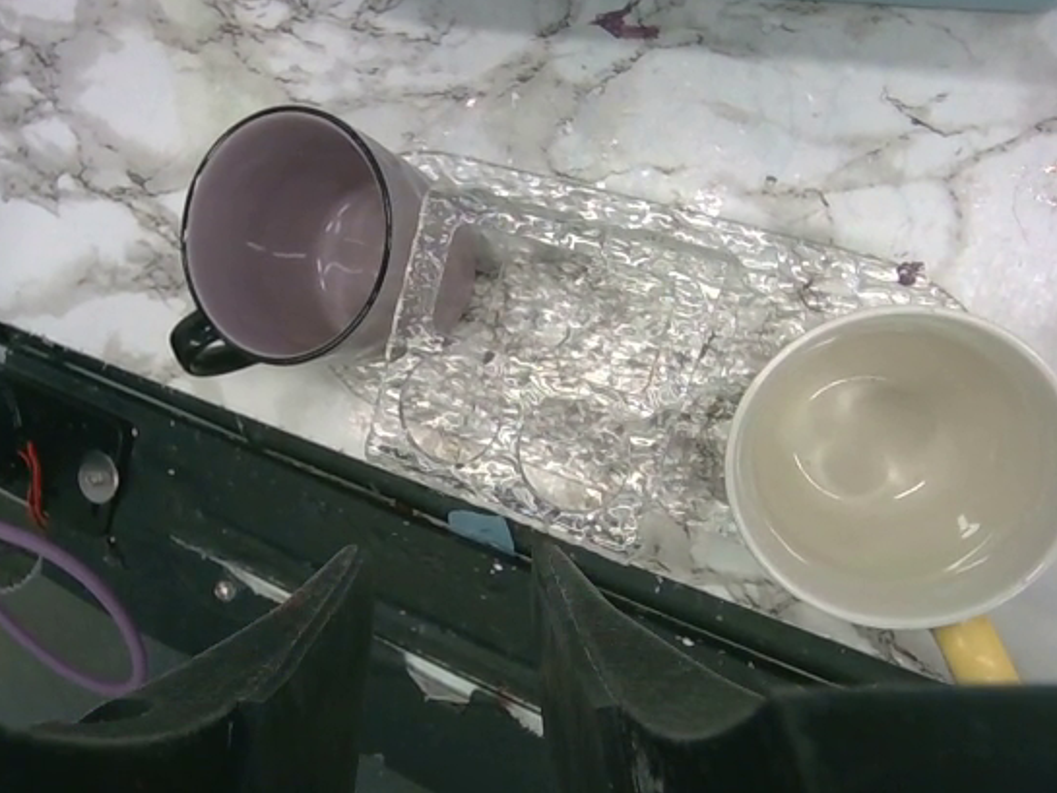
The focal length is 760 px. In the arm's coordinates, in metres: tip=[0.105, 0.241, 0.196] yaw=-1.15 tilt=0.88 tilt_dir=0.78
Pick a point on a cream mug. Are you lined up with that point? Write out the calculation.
Cream mug: pixel (904, 458)
Going straight down, the gripper lands at: (641, 485)
Gap right in the image ≈ 0.097 m
Gap up in the image ≈ 0.013 m
Image right, in the arm's axes = (cos(yaw), sin(yaw)) = (cos(-1.15), sin(-1.15)) = (0.408, -0.913)
Image up, in the arm's axes = (-sin(yaw), cos(yaw)) = (0.913, 0.408)
Move = gap right × image right + gap up × image up = 0.097 × (0.408, -0.913) + 0.013 × (0.913, 0.408) = (0.051, -0.083) m
Target = tip + move = (0.105, 0.241) + (0.051, -0.083) = (0.156, 0.158) m
Length of the move = √(0.051² + (-0.083)²) = 0.097 m
Lined up (within 0.02 m)? 0.097 ≥ 0.02, so no
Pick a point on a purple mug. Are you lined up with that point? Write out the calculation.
Purple mug: pixel (301, 218)
Going straight down, the gripper lands at: (641, 485)
Gap right in the image ≈ -0.137 m
Gap up in the image ≈ 0.116 m
Image right, in the arm's axes = (cos(yaw), sin(yaw)) = (cos(-1.15), sin(-1.15)) = (0.408, -0.913)
Image up, in the arm's axes = (-sin(yaw), cos(yaw)) = (0.913, 0.408)
Move = gap right × image right + gap up × image up = -0.137 × (0.408, -0.913) + 0.116 × (0.913, 0.408) = (0.050, 0.172) m
Target = tip + move = (0.105, 0.241) + (0.050, 0.172) = (0.155, 0.413) m
Length of the move = √(0.050² + 0.172²) = 0.179 m
Lined up (within 0.02 m)? 0.179 ≥ 0.02, so no
